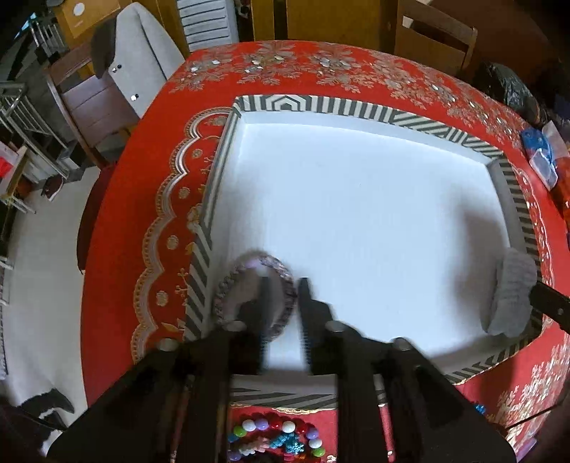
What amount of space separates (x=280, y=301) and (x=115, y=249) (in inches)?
6.11

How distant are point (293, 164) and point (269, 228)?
0.06 meters

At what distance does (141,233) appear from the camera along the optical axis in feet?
0.53

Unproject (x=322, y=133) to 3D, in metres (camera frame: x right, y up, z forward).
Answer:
(0.038, 0.095, 0.191)

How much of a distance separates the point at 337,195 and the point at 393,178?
0.194 ft

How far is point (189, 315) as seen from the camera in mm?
106

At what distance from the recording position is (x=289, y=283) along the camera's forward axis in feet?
0.47

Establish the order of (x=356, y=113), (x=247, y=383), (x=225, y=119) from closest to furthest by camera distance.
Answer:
1. (x=247, y=383)
2. (x=356, y=113)
3. (x=225, y=119)

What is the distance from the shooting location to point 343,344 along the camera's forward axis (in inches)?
2.69

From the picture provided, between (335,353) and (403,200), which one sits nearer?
(335,353)

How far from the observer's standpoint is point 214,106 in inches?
8.54

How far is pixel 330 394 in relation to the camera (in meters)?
0.10

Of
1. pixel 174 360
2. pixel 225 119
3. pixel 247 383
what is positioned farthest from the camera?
pixel 225 119

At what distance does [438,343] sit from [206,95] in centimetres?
35.6

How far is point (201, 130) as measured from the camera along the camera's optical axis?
202 mm

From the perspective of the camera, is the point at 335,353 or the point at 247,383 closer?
the point at 335,353

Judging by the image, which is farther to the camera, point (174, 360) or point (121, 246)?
point (121, 246)

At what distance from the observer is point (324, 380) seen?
0.12m

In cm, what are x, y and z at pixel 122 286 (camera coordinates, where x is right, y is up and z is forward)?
(-13.6, -4.5, 14.6)

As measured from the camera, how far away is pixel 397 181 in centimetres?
17.3

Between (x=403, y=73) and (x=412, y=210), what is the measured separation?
0.29 m

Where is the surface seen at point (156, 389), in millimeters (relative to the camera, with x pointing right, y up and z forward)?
(-37, -46, 44)

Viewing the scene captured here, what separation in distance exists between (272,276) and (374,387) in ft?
0.34
